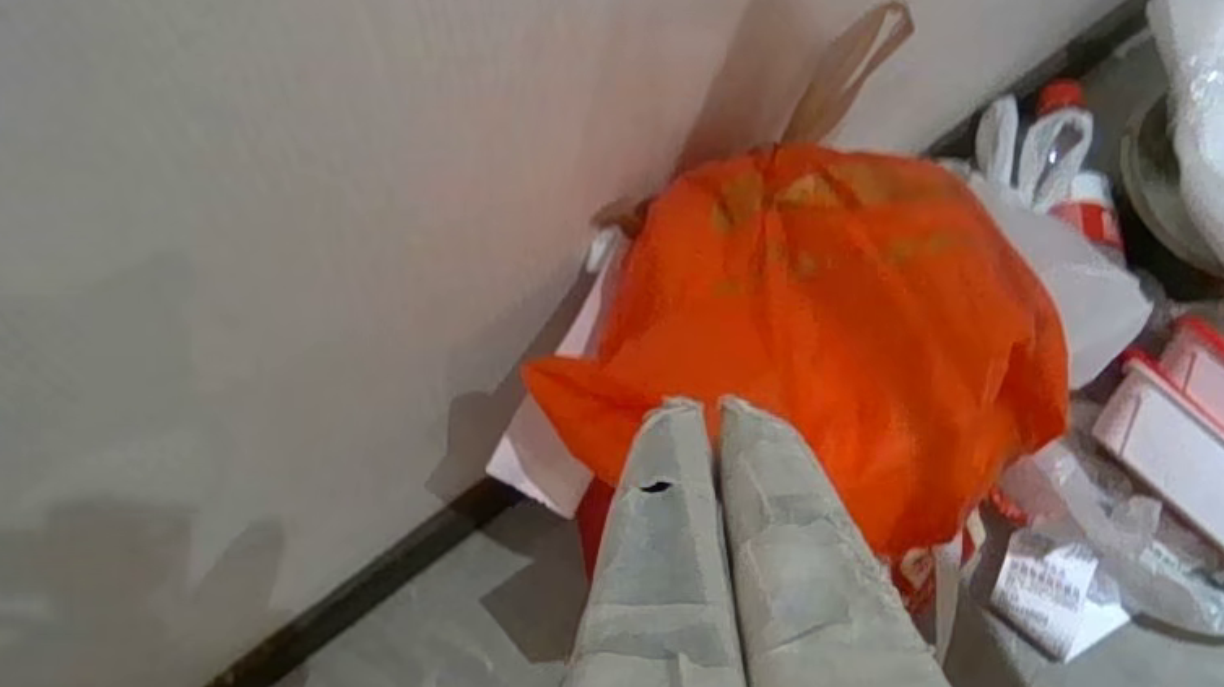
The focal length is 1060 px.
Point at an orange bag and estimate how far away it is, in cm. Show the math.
Location: (829, 293)
Edge pixels: (680, 177), (1000, 470)
Apparent span = sqrt((1000 - 680)**2 + (470 - 177)**2) = 434 px
Real span ~ 19.7 cm
Distance = focal length * real span / apparent span = 1060 * 19.7 / 434 = 48.1 cm
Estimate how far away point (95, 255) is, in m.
0.33
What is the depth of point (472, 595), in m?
0.72
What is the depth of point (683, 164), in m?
0.54
